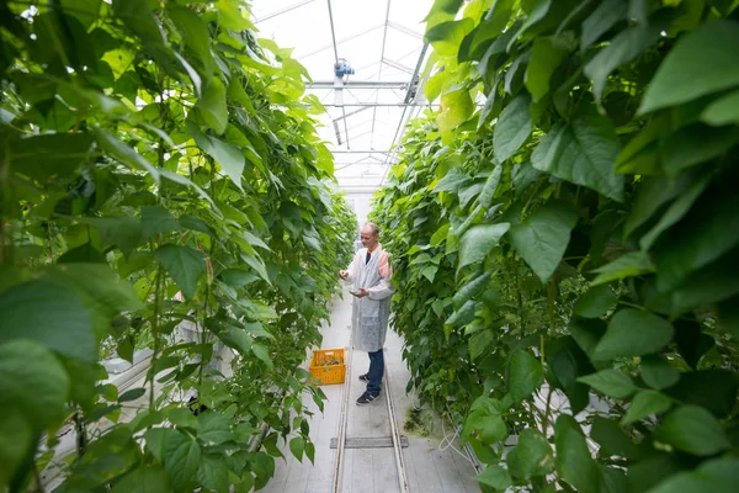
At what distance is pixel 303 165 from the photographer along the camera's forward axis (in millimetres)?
1307

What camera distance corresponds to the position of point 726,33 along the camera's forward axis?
24 cm

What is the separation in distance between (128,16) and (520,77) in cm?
50

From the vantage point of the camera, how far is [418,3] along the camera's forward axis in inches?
148

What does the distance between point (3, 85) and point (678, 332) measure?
0.80 meters

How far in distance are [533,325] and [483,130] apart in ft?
1.40

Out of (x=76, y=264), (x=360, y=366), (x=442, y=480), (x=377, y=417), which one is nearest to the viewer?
(x=76, y=264)

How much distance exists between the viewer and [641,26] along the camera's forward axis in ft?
0.95

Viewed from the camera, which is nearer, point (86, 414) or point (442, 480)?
point (86, 414)

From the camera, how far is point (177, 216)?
66 centimetres

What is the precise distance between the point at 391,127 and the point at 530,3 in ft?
26.6

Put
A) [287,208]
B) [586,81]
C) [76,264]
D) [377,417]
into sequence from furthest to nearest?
[377,417]
[287,208]
[586,81]
[76,264]

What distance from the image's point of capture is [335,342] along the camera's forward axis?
395cm

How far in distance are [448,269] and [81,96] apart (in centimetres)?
139

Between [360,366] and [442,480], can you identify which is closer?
[442,480]

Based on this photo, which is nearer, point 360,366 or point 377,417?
point 377,417

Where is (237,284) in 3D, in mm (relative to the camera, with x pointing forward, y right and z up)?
(674, -258, -73)

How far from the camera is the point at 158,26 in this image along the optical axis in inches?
15.4

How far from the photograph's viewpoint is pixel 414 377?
2.31 metres

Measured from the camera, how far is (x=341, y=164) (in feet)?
38.0

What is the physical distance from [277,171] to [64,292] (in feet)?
3.04

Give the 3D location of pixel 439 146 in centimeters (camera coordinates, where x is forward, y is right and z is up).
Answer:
(153, 31, 44)

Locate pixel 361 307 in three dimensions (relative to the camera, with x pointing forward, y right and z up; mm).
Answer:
(2633, -61, -465)
